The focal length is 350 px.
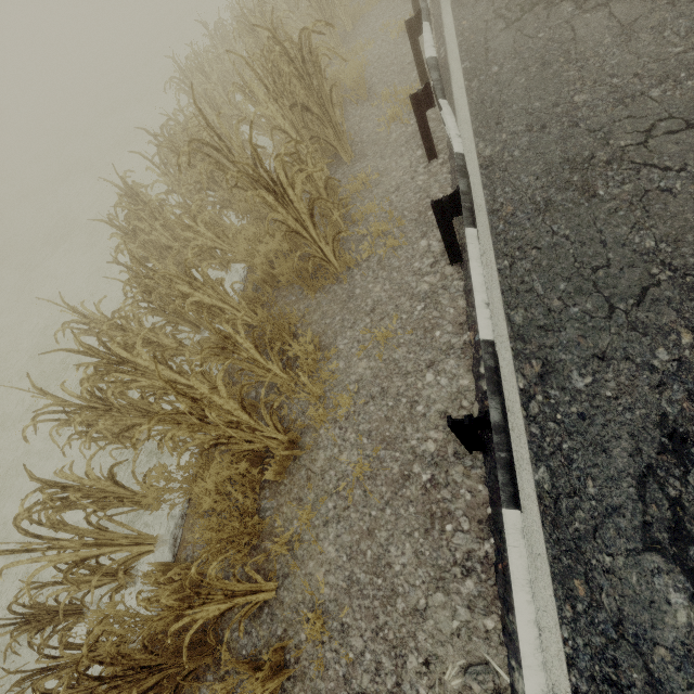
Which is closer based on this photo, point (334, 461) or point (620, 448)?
point (620, 448)

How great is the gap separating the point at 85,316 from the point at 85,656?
16.2 feet

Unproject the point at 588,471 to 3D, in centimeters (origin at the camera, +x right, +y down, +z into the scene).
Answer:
(164, 84, 236)

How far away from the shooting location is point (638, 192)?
3.04 meters

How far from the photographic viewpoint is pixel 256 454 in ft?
12.1

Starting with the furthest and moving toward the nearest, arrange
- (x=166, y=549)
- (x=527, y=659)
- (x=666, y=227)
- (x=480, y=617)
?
(x=166, y=549) → (x=666, y=227) → (x=480, y=617) → (x=527, y=659)

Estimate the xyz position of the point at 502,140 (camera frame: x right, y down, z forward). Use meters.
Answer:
(1.86, -2.46, 4.14)

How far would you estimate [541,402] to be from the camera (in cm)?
269

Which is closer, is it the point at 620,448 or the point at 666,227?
the point at 620,448

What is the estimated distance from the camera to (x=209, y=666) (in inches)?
121

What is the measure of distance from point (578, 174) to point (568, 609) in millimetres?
3673

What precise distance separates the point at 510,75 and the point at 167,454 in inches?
283

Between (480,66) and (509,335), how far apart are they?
443 cm

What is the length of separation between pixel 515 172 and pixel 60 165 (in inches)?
1083

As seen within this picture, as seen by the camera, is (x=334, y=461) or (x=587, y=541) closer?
(x=587, y=541)

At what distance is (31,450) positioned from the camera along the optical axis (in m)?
7.28

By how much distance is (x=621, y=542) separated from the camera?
212cm

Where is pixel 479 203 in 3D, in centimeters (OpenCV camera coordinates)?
(149, -161, 389)

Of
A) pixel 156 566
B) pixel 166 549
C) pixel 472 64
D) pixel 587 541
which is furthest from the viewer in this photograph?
pixel 472 64

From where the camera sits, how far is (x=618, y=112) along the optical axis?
138 inches

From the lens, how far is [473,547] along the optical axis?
2584mm

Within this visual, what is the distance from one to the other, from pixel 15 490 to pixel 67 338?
12.5 ft

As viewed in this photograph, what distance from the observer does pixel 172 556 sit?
4.11 meters
